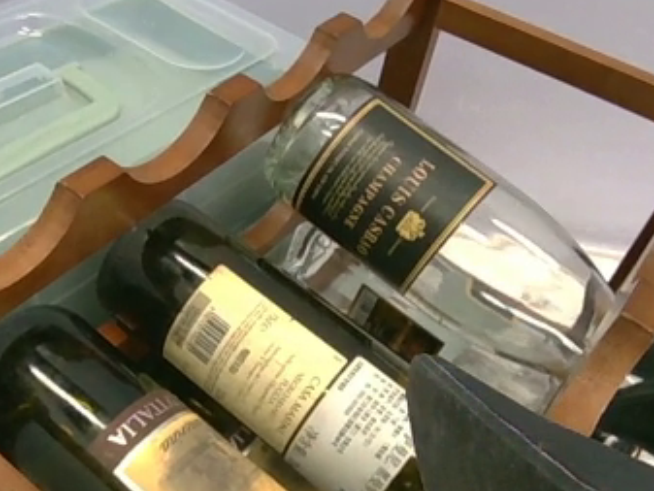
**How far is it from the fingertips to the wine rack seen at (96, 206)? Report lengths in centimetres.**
The wine rack seen at (96, 206) is 19.3 centimeters away.

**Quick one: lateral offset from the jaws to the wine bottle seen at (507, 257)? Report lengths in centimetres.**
Something like 14.4 centimeters to the right.

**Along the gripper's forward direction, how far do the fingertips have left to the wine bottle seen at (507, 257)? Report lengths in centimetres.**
Around 15.8 centimeters forward.

